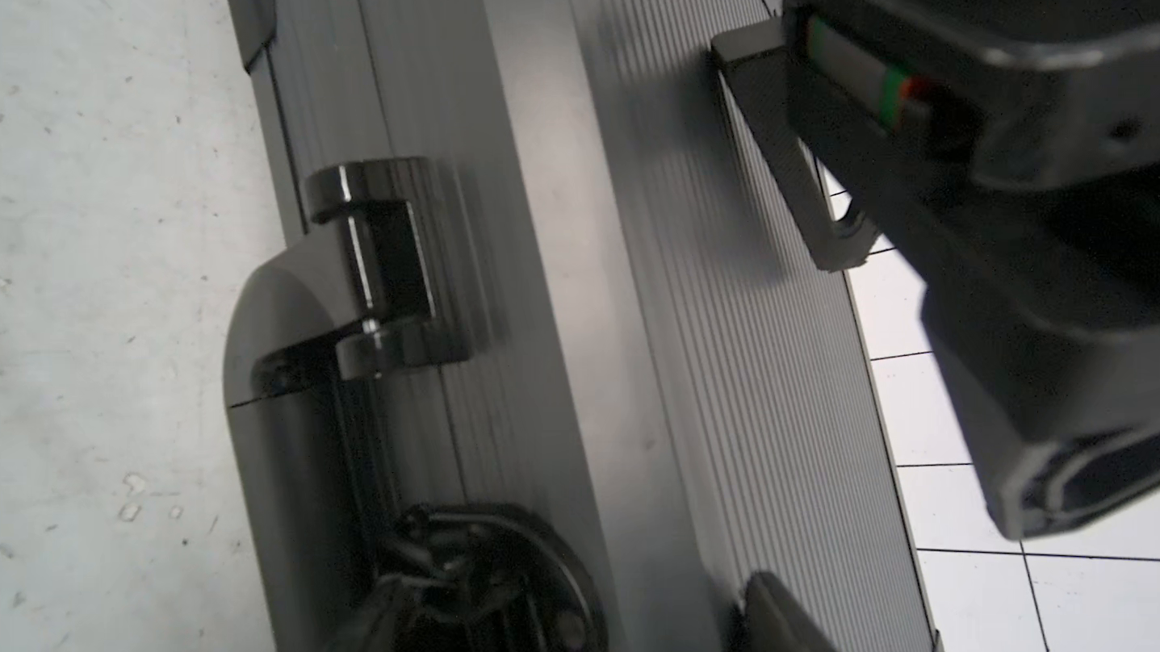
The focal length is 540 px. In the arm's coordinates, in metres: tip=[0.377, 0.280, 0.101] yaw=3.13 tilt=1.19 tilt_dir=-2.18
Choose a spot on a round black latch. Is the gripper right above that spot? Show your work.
Round black latch: at (500, 609)
Spot straight below the gripper: (607, 611)
Error right in the picture ~ -0.021 m
Error up in the picture ~ 0.001 m
Picture right, in the arm's axes = (cos(yaw), sin(yaw)) = (cos(3.13), sin(3.13)) = (-1.000, 0.012)
Picture up, in the arm's axes = (-sin(yaw), cos(yaw)) = (-0.012, -1.000)
Move = error right * picture right + error up * picture up = -0.021 * (-1.000, 0.012) + 0.001 * (-0.012, -1.000) = (0.021, -0.001) m
New position = tip + move = (0.377, 0.280) + (0.021, -0.001) = (0.398, 0.279) m
Length of the move = sqrt(0.021**2 + (-0.001)**2) = 0.021 m
Lined up (within 0.02 m)? 0.021 >= 0.02, so no
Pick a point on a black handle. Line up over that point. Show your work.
Black handle: at (365, 257)
Spot straight below the gripper: (607, 611)
Error right in the picture ~ -0.045 m
Error up in the picture ~ 0.051 m
Picture right, in the arm's axes = (cos(yaw), sin(yaw)) = (cos(3.13), sin(3.13)) = (-1.000, 0.012)
Picture up, in the arm's axes = (-sin(yaw), cos(yaw)) = (-0.012, -1.000)
Move = error right * picture right + error up * picture up = -0.045 * (-1.000, 0.012) + 0.051 * (-0.012, -1.000) = (0.044, -0.052) m
New position = tip + move = (0.377, 0.280) + (0.044, -0.052) = (0.421, 0.228) m
Length of the move = sqrt(0.044**2 + (-0.052)**2) = 0.068 m
Already lined up (within 0.02 m)? 0.068 >= 0.02, so no
